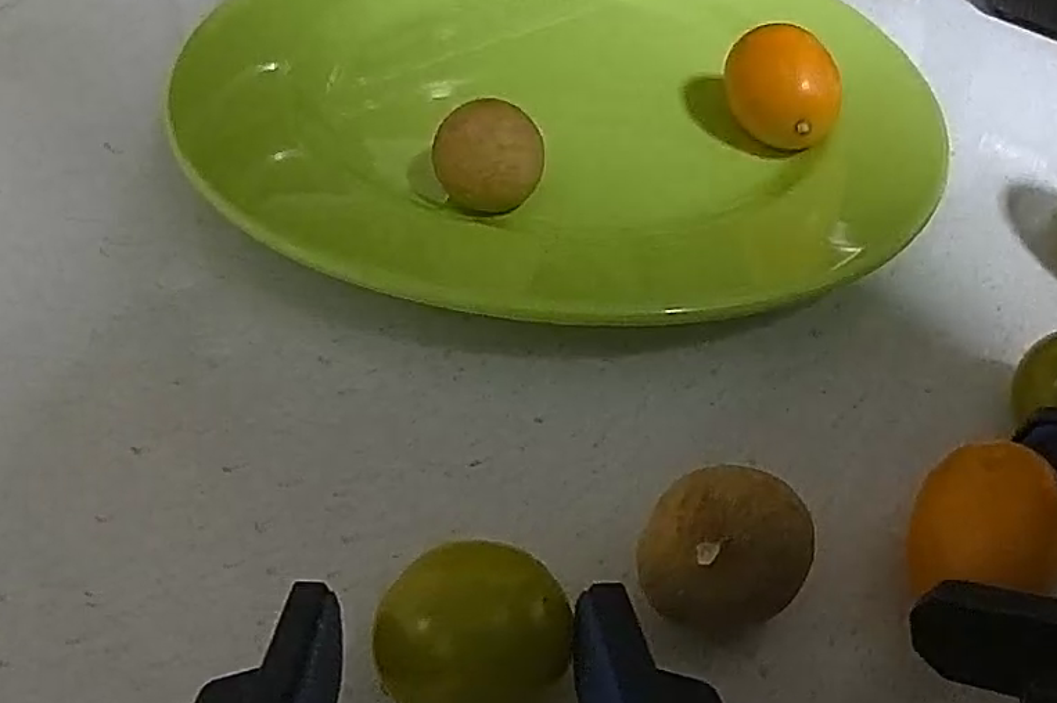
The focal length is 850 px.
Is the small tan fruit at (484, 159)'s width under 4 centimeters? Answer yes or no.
yes

